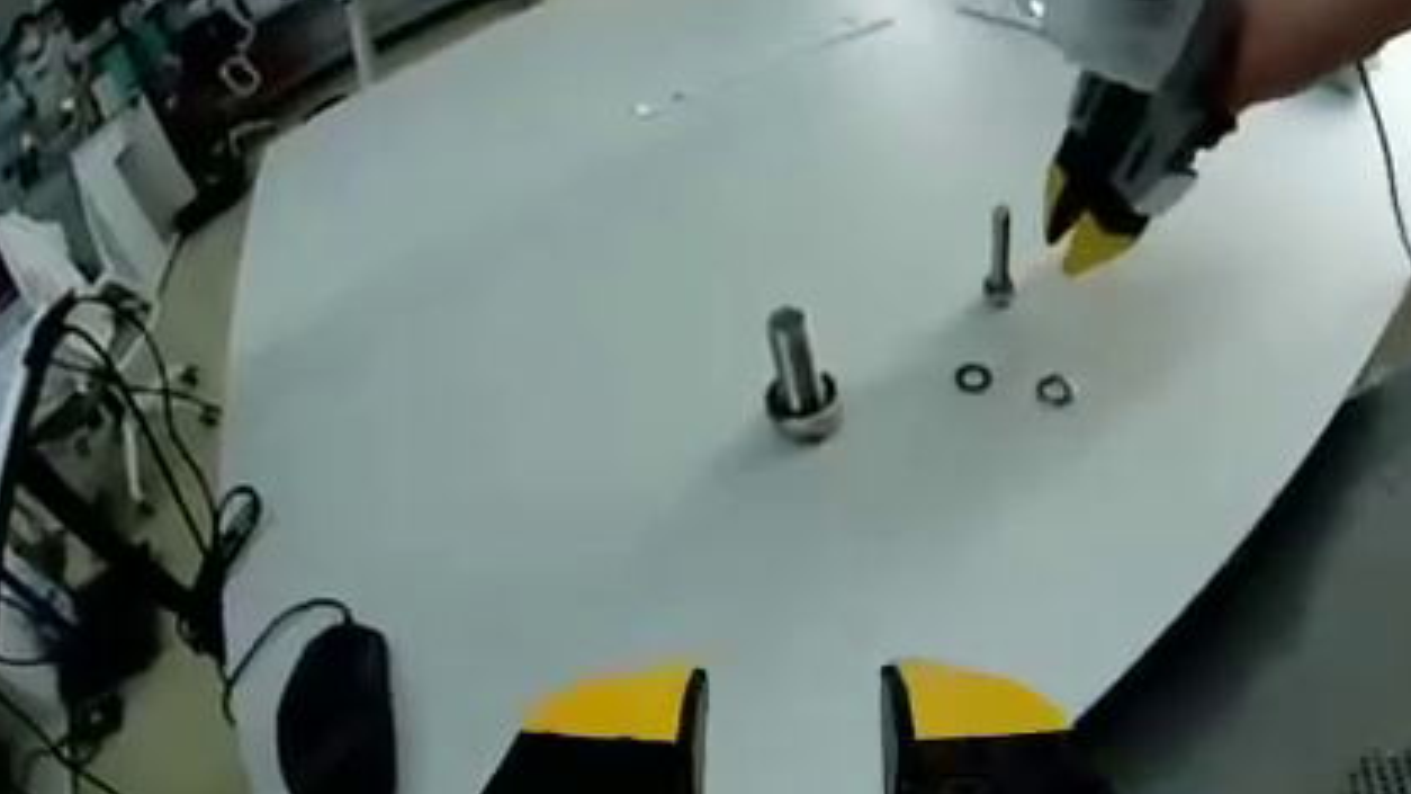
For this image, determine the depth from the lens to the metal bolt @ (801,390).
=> roughly 33.1 cm
